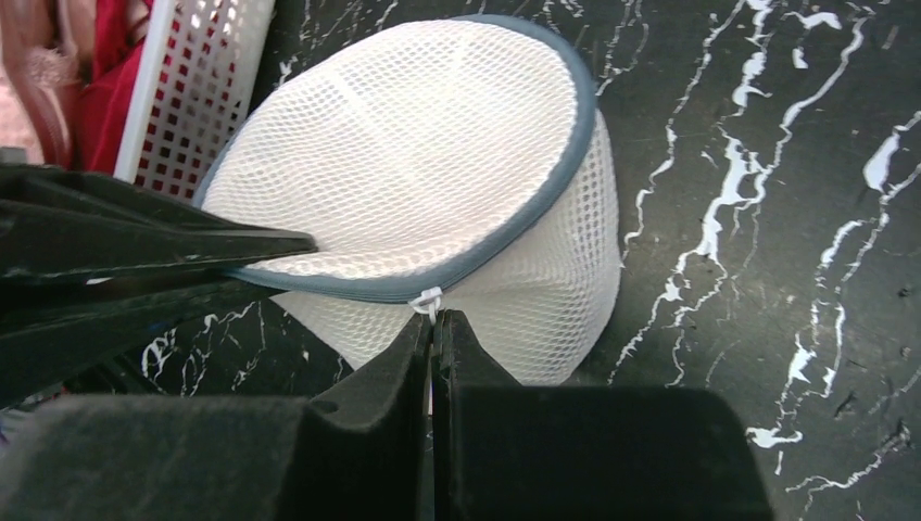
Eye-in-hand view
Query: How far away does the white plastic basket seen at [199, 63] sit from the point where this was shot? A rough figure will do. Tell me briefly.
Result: 30 cm from the camera.
